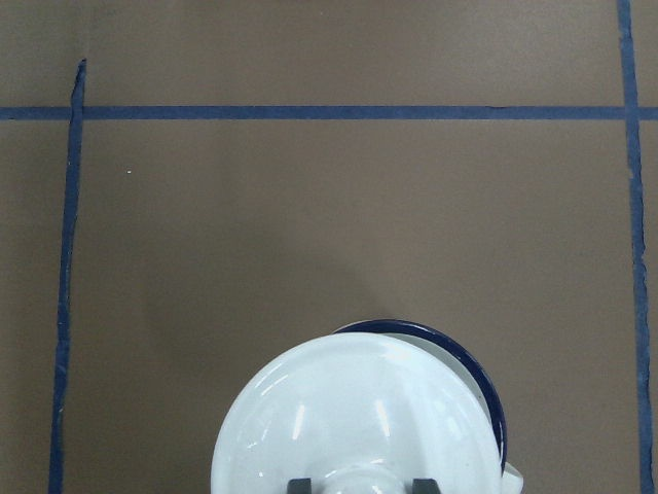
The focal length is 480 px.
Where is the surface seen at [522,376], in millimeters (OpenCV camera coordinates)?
(133, 87, 327)

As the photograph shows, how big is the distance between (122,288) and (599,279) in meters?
0.333

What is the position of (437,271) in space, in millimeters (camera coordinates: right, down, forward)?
(76, 15, 333)

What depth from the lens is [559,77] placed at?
13.48 inches

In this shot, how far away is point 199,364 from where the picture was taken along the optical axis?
0.330 m

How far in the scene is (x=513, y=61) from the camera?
34.4 centimetres

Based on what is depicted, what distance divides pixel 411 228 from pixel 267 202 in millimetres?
103

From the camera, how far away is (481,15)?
0.348 m

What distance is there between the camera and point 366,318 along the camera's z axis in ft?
1.085

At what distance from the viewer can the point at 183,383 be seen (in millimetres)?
329

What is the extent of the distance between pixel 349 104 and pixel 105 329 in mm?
234

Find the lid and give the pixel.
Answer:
[360, 413]

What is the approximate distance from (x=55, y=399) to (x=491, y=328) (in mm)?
306

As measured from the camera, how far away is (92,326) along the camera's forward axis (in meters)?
0.333

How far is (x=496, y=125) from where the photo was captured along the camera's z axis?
34.0 cm
